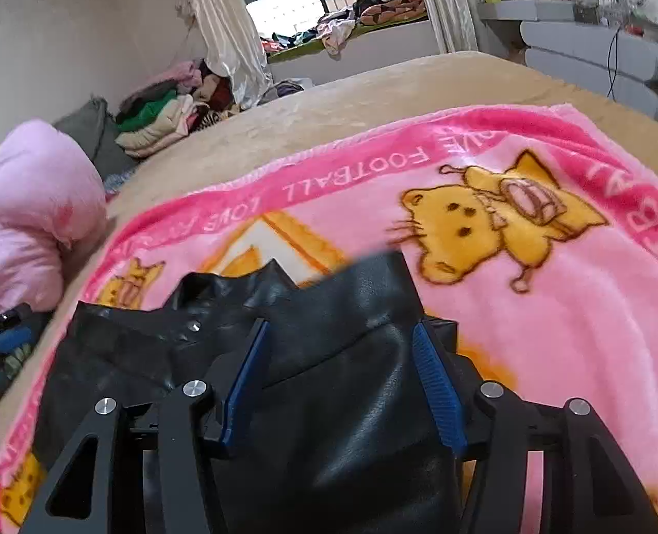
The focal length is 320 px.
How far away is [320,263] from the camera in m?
0.340

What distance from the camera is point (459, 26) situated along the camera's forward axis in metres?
1.766

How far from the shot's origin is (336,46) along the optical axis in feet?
6.935

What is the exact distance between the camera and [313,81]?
2.319 m

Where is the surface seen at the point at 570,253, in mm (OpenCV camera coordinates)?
(205, -8, 212)

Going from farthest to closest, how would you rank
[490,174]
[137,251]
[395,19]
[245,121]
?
[395,19], [245,121], [137,251], [490,174]

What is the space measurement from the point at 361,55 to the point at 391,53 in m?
0.253

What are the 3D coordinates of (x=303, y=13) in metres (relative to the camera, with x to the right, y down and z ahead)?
(-0.285, -2.493, 2.378)

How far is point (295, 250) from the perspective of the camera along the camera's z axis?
0.375 metres

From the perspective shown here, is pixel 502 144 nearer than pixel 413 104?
Yes

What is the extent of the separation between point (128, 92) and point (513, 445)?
2947 mm

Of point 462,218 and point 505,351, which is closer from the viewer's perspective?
point 505,351

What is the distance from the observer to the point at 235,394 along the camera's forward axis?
0.256ft

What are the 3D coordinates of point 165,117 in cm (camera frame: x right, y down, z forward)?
(-101.6, -89.6, 159.9)

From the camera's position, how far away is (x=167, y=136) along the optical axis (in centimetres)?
164.6

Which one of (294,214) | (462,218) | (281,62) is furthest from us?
(281,62)

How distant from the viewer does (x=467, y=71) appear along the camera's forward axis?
2.619 feet

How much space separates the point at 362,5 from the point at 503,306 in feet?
9.093

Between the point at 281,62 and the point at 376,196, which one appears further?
the point at 281,62

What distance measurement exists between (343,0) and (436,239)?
10.802ft

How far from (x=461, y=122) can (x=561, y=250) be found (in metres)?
0.332

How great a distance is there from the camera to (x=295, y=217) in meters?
0.431

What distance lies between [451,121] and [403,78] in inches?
24.45
